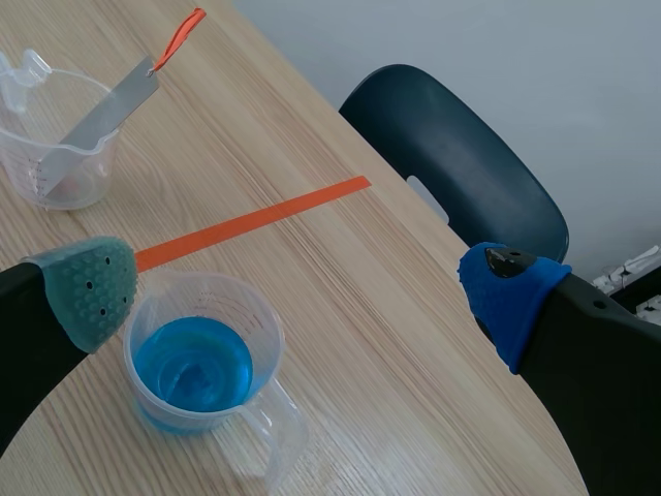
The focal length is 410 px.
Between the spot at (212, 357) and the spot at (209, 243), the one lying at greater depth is the spot at (209, 243).
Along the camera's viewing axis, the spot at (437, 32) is 1.016 m out.
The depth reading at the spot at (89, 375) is 0.279 m.
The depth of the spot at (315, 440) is 0.314 m.
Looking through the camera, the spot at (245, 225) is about 0.414 m away.
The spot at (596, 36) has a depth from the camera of 0.985 m.
